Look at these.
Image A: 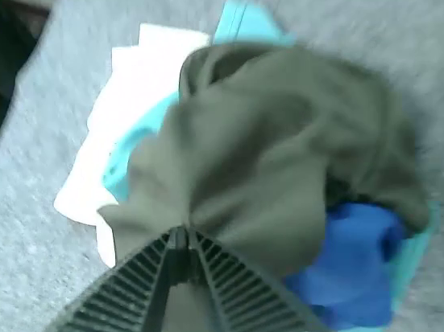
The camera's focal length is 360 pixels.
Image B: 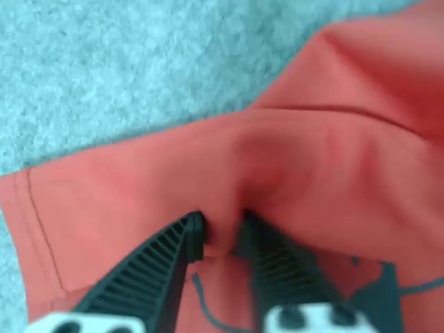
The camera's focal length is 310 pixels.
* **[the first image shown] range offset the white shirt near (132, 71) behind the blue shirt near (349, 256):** 6 in
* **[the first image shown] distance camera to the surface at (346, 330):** 9 in
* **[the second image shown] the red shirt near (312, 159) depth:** 4 in
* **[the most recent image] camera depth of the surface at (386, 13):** 5 in
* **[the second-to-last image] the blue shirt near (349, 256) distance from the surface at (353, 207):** 1 in
